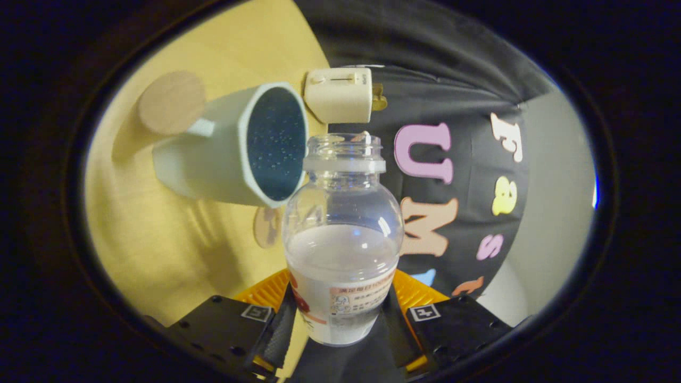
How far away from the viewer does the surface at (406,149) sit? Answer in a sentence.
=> The depth at the surface at (406,149) is 72.8 cm.
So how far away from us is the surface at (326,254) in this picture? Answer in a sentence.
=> The surface at (326,254) has a depth from the camera of 7.6 cm.
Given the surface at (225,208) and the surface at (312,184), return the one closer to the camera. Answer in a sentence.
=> Of the surface at (225,208) and the surface at (312,184), the one in front from the camera's view is the surface at (312,184).
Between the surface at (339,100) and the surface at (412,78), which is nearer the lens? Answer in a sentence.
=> Looking at the surface at (412,78) and the surface at (339,100), the camera sits closer to the surface at (339,100).
